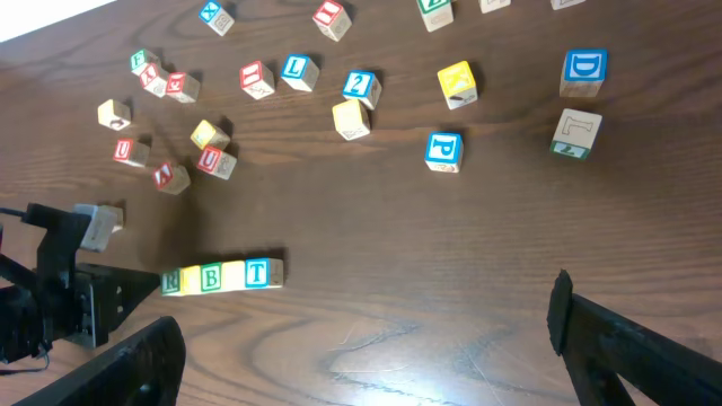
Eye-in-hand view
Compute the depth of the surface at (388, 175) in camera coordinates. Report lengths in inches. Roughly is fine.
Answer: ~15 in
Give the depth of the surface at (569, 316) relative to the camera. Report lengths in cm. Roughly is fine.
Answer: ~9 cm
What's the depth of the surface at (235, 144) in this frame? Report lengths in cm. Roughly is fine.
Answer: ~47 cm
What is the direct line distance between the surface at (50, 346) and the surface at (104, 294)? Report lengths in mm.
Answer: ~56 mm
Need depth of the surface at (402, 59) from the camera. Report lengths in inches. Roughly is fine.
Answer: ~16 in
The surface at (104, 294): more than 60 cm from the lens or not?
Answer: nope
